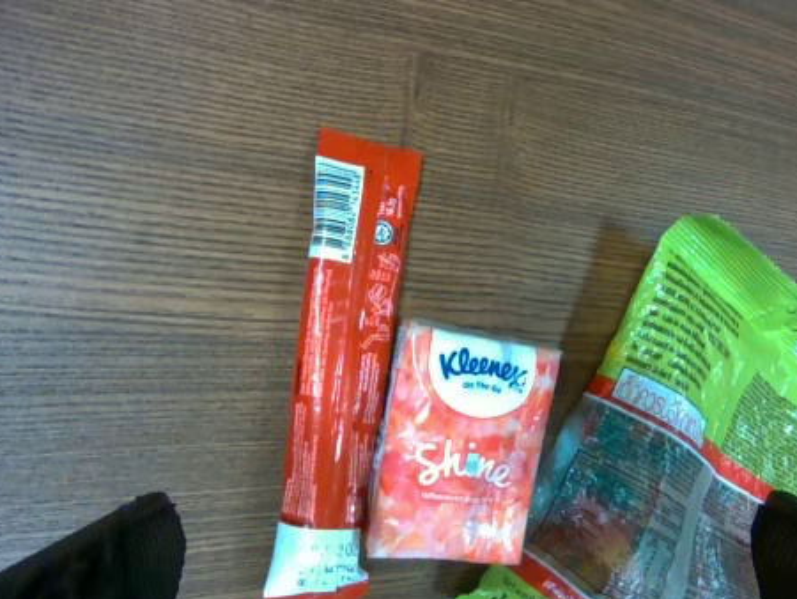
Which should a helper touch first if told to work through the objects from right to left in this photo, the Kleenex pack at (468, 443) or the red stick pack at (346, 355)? the Kleenex pack
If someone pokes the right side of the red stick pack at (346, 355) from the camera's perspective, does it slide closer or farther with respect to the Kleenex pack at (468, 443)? farther
